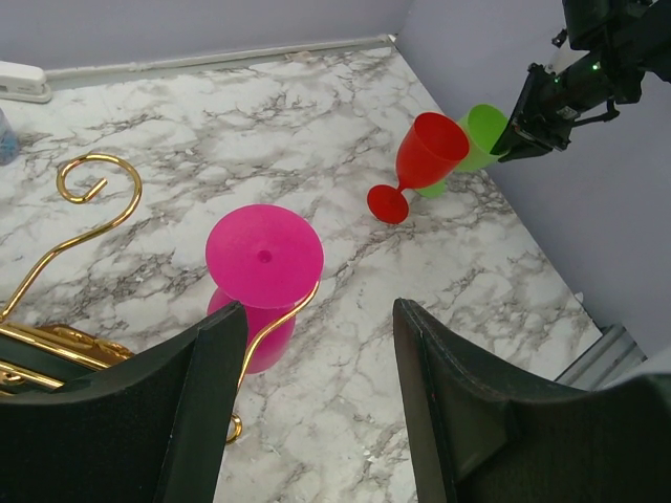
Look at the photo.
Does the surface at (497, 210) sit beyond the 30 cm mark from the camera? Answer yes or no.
Yes.

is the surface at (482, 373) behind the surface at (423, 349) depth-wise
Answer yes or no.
No.

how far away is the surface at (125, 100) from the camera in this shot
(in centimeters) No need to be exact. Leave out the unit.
59

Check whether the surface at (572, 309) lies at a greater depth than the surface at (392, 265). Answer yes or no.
Yes.

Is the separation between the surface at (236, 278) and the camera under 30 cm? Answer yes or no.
Yes.

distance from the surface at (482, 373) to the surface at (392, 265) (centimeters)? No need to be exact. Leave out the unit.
55

